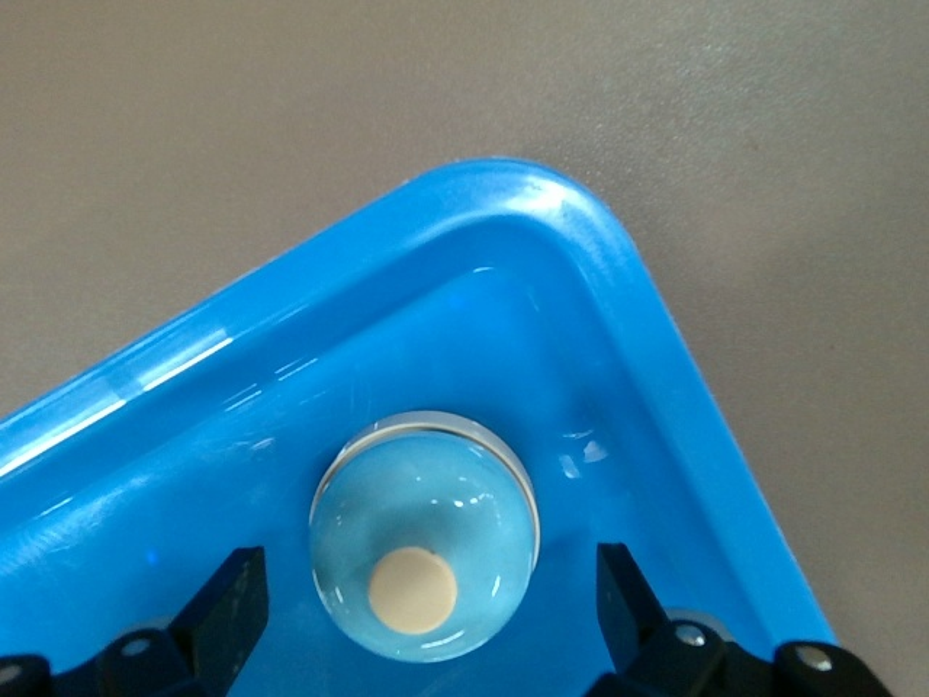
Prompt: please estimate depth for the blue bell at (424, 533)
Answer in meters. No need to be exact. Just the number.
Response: 0.13

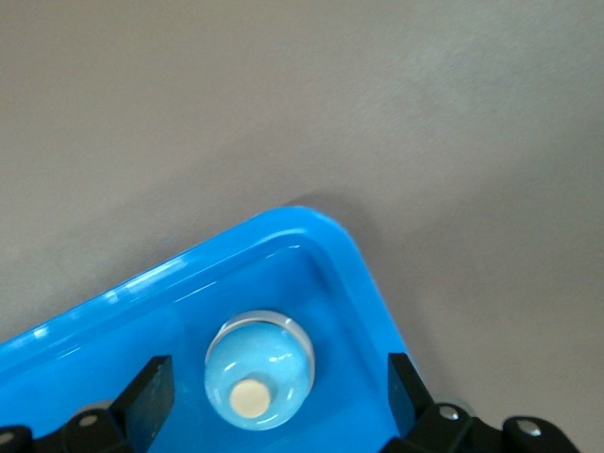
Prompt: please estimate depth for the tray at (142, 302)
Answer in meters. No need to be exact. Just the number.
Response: 0.19

